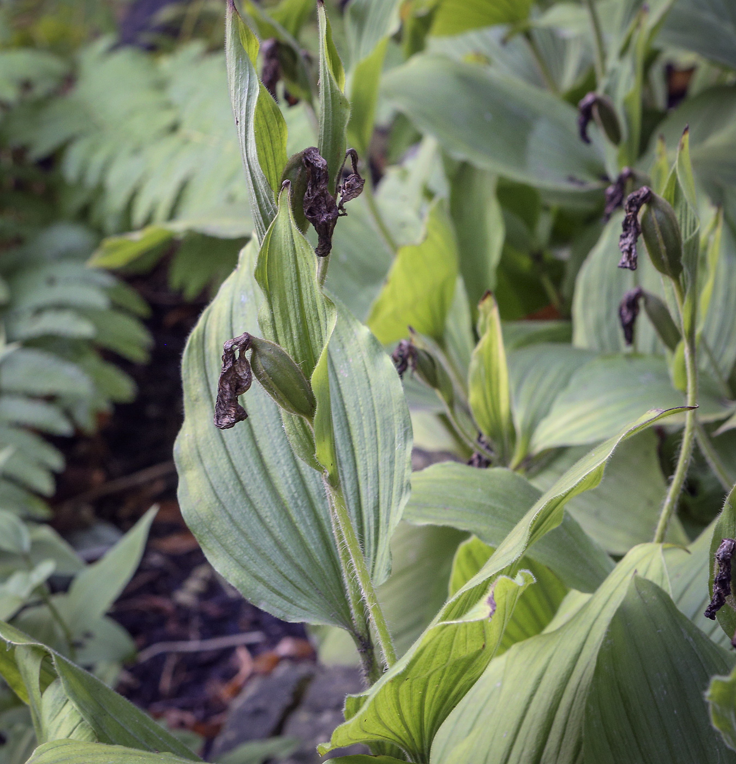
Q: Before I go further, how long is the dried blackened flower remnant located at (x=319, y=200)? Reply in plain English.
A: Somewhere around 0.035 metres.
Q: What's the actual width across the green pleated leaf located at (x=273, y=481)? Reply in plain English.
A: 0.083 metres
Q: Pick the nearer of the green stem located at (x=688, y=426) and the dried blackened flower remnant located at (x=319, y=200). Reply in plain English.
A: The dried blackened flower remnant is closest.
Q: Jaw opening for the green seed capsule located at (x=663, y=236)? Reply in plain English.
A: About 0.012 metres, judging by the image.
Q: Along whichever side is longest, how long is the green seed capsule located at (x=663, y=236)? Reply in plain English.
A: That's around 0.030 metres.
